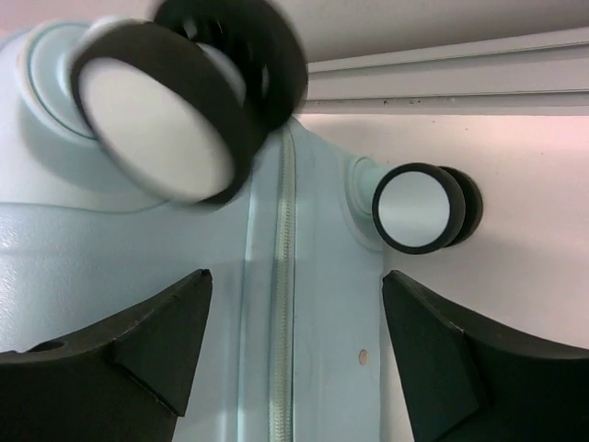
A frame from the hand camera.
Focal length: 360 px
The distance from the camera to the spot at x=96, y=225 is 12.7 cm.
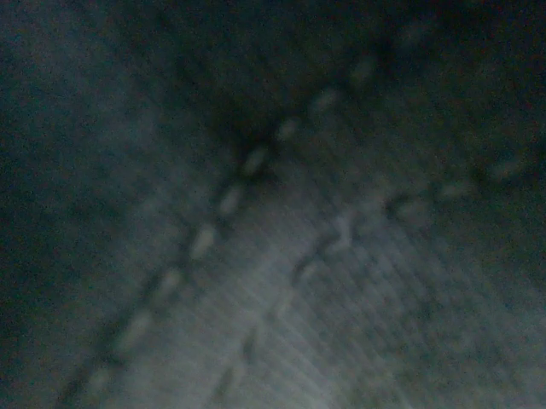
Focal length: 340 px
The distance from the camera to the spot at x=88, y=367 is 2.6 cm.
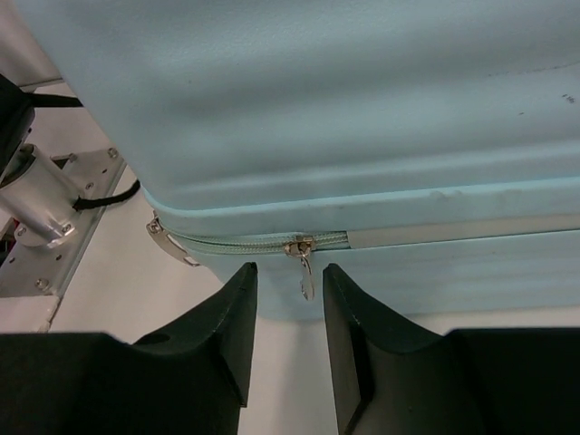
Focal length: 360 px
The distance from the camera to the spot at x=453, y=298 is 21.3 cm.
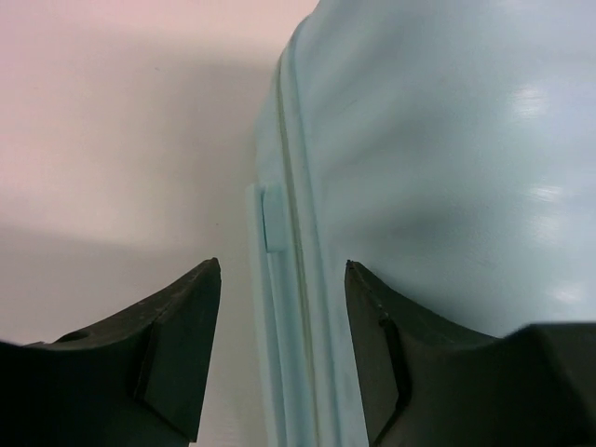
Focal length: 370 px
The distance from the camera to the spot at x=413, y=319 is 8.6 cm.
